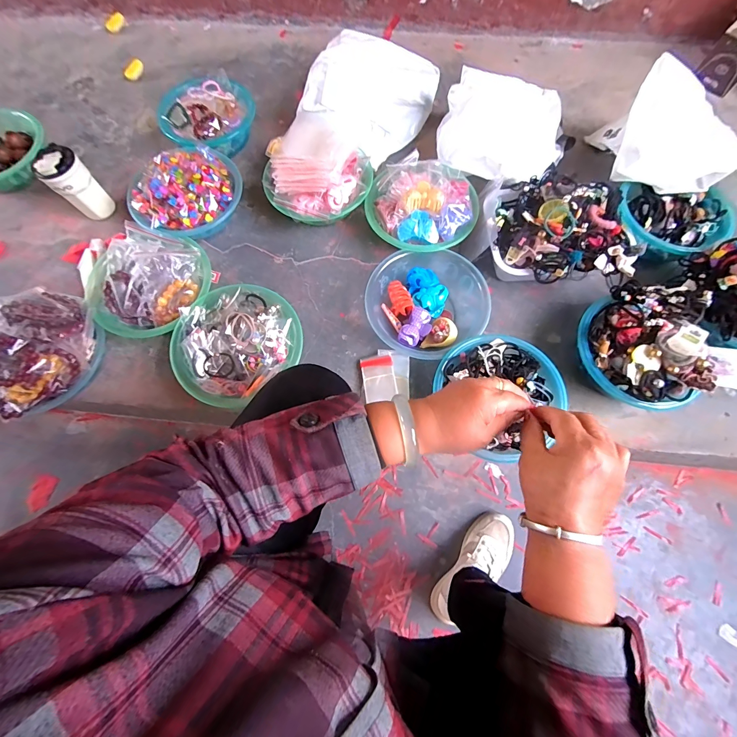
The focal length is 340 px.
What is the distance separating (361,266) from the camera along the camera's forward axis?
75.2 cm

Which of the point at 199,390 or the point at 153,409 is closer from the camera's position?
the point at 199,390

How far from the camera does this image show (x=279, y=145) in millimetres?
709

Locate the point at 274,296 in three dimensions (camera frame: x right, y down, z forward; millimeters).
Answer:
(-186, -141, 660)

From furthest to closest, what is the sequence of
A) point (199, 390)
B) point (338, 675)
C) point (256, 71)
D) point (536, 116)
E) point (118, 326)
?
point (256, 71), point (536, 116), point (118, 326), point (199, 390), point (338, 675)

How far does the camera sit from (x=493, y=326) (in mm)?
711

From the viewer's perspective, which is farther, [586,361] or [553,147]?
[553,147]

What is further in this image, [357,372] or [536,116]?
[536,116]

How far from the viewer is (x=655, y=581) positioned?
729 mm

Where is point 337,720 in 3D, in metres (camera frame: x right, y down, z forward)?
(-0.019, 0.213, 0.203)

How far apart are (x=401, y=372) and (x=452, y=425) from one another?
0.363 meters

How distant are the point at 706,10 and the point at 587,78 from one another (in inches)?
14.50

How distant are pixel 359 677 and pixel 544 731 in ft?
0.460

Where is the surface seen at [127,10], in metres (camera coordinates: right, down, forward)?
(-0.708, -1.050, 0.983)

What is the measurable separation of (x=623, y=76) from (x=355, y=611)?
1.451 meters

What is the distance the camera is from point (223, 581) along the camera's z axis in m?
0.256

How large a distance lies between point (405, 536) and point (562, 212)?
74.2cm

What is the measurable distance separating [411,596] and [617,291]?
0.746 meters

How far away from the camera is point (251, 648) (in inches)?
8.66

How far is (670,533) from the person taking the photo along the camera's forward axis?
761mm

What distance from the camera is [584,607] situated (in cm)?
24.8

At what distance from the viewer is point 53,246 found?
2.598ft

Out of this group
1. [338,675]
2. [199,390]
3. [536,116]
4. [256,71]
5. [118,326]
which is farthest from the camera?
[256,71]
